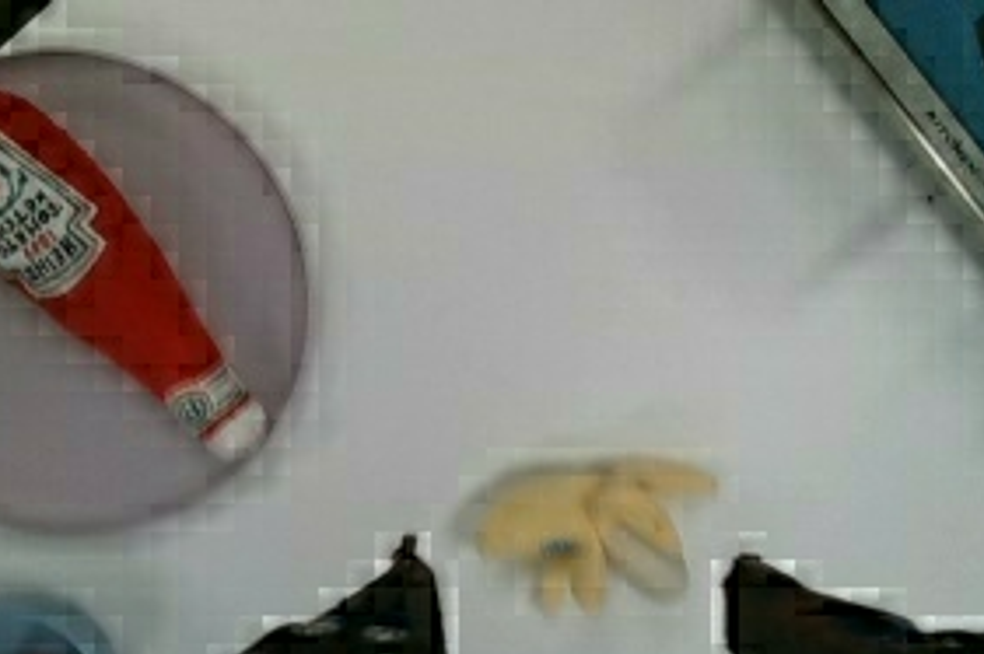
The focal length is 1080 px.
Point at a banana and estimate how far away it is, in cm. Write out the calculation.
Position in the image: (590, 522)
Endpoints: (582, 463), (598, 609)
Apparent size = sqrt((598 - 582)^2 + (609 - 463)^2) = 147 px
Real size: about 7.9 cm
Depth = focal length * real size / apparent size = 1080 * 7.9 / 147 = 58.0 cm
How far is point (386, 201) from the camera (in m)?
0.583
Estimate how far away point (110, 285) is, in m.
0.519
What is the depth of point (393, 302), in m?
0.580
